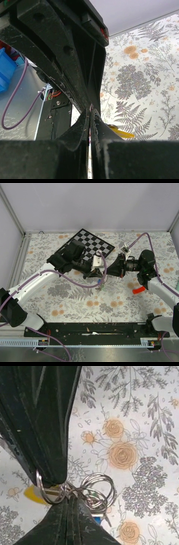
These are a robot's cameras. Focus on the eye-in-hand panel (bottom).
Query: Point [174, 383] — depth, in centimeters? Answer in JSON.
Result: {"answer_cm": 42.6}
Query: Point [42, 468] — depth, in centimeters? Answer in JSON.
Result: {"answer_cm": 11.9}
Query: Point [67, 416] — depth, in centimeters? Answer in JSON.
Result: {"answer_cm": 13.5}
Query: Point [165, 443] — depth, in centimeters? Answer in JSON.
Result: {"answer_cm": 40.2}
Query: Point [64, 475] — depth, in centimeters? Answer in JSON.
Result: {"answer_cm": 12.7}
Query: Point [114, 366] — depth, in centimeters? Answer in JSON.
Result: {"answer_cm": 43.5}
